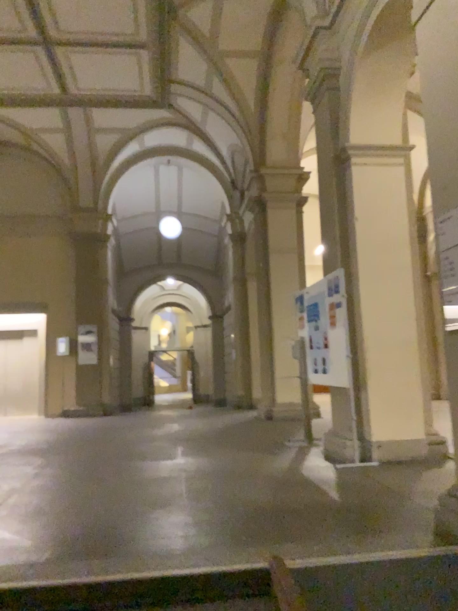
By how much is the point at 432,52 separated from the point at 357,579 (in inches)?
112

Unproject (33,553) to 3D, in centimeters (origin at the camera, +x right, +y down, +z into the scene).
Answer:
(-109, 143, 286)

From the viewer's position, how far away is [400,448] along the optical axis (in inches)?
192

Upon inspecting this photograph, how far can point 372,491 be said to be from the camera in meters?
3.80

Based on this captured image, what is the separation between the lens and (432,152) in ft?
10.1

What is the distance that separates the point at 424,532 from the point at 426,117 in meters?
2.41

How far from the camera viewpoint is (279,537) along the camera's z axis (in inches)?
114

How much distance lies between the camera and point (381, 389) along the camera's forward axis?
493 centimetres

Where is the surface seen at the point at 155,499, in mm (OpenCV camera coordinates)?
(-550, 1508, 3846)

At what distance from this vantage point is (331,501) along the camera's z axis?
3602 mm

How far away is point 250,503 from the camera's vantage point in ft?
11.9

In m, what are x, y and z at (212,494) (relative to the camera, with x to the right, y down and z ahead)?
(-0.12, 1.50, 3.92)

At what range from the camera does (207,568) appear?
2545mm

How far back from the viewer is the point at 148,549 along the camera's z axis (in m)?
2.83
